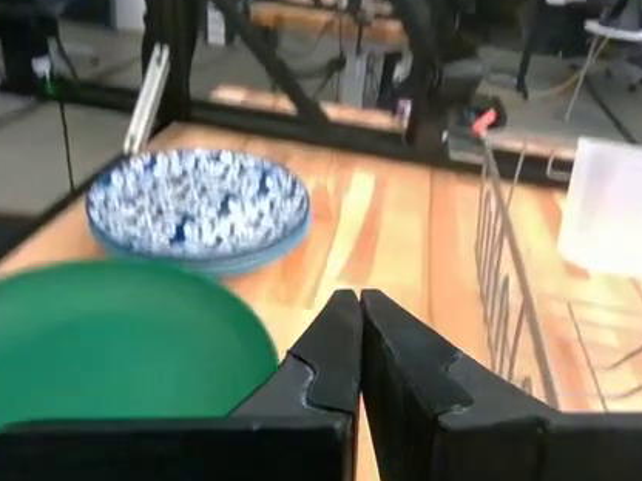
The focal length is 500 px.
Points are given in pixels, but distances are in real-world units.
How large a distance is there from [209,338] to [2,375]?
0.134m

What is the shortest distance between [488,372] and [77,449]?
0.174 feet

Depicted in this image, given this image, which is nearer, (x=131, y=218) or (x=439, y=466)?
(x=439, y=466)

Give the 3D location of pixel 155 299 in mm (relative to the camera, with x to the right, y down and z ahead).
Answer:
(-127, 45, 388)

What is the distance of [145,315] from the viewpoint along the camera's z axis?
38.0 cm

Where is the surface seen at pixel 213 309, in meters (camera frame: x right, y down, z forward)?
(-0.080, 0.051, 0.379)

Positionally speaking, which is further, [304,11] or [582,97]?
[582,97]

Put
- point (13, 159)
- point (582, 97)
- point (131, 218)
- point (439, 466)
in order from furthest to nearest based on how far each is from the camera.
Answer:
1. point (582, 97)
2. point (13, 159)
3. point (131, 218)
4. point (439, 466)

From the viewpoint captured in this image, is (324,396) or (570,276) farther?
(570,276)

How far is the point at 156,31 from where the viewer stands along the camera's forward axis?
66.5 centimetres

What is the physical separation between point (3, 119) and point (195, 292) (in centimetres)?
289.6

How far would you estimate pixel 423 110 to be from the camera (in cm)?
65.5

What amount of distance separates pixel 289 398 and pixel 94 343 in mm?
341

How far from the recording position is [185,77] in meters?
0.702

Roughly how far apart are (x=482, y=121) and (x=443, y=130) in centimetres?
6.1

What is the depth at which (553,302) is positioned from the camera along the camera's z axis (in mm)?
470

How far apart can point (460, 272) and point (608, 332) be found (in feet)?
0.456

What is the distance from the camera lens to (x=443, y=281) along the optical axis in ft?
1.586

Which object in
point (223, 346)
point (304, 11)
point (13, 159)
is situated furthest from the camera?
point (13, 159)

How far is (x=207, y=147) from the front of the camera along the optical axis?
0.683 metres

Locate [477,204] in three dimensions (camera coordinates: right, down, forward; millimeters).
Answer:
(194, -45, 620)

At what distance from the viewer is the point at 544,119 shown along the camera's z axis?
3281 mm

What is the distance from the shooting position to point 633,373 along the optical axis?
404mm
